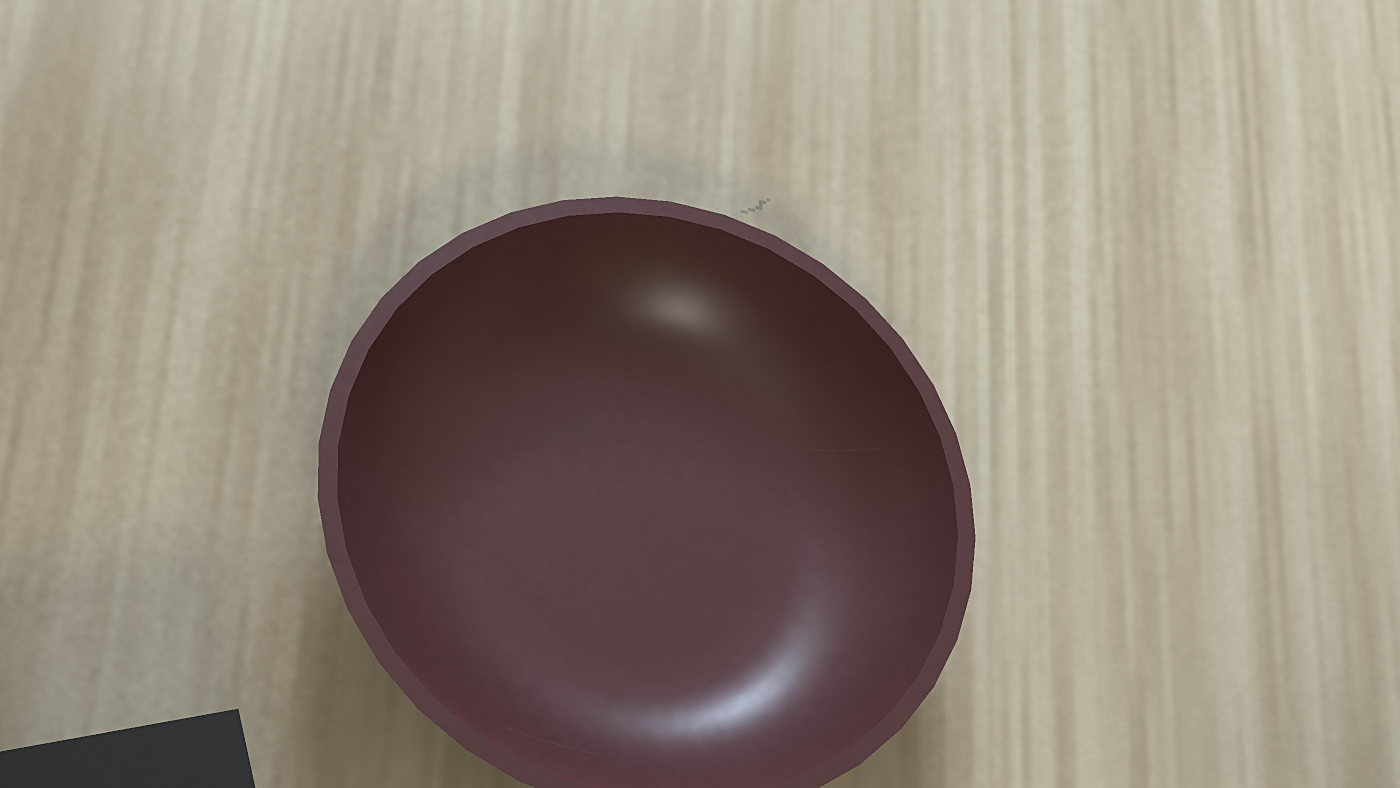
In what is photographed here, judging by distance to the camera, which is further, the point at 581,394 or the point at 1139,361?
the point at 1139,361

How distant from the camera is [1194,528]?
46.5 centimetres

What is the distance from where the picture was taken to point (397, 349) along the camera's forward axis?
1.383ft

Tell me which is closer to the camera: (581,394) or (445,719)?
(445,719)

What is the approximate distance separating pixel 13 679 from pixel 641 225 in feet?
0.410

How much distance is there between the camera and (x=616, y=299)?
44.4 cm

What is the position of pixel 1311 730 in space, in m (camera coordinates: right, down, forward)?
(0.105, 0.058, 0.453)

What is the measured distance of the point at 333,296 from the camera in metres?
0.442

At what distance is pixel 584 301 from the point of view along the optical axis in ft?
1.451

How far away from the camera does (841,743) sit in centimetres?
40.8

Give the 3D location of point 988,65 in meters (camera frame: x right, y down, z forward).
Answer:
(0.055, -0.062, 0.498)

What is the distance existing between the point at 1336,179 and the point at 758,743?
17.6 cm

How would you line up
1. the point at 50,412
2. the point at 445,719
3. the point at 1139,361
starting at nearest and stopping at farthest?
1. the point at 445,719
2. the point at 50,412
3. the point at 1139,361

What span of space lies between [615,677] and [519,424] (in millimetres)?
46

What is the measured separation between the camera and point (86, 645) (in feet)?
1.329

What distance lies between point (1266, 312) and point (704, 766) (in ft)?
0.495

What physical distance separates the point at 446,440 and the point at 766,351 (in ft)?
0.189

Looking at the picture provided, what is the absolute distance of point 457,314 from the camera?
0.431 metres

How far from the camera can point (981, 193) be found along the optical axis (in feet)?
1.592

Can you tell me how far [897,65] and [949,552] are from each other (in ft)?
0.360

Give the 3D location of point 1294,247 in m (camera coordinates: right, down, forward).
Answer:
(0.113, -0.028, 0.498)

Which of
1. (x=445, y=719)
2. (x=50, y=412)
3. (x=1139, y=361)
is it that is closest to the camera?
(x=445, y=719)
